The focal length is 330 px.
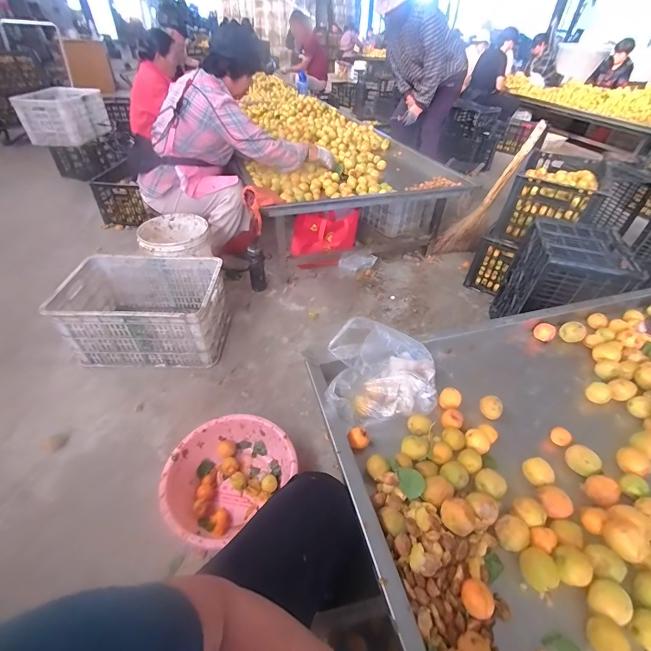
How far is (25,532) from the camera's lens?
856 millimetres

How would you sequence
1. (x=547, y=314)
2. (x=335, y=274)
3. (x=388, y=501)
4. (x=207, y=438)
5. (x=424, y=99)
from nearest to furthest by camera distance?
(x=388, y=501)
(x=547, y=314)
(x=207, y=438)
(x=335, y=274)
(x=424, y=99)

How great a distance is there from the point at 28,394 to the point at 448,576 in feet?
4.449

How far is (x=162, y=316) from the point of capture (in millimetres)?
1089

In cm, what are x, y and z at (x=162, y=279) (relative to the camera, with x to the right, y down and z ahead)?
(-66.6, -18.8, 136.2)

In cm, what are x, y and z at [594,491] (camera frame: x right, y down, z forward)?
(45.8, 28.3, 57.0)

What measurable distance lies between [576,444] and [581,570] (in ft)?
0.715

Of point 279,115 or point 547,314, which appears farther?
point 279,115

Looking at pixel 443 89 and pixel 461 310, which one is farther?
pixel 443 89

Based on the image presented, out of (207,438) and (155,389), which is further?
(155,389)

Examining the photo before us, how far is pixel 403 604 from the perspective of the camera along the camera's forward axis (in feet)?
1.387

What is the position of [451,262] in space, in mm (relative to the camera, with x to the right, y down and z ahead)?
(718, -358, 1907)

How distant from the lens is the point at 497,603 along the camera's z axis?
0.468 metres

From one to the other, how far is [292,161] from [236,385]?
1.035m

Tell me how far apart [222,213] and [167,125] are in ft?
1.313

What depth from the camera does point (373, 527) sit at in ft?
1.591

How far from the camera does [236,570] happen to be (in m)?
0.478

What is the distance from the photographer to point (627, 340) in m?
0.815

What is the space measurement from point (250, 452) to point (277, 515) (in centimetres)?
53.5

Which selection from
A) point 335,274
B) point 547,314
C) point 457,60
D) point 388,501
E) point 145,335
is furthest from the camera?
point 457,60

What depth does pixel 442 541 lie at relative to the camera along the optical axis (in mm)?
491

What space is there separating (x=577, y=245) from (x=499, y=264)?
458 mm

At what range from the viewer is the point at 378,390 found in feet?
2.202
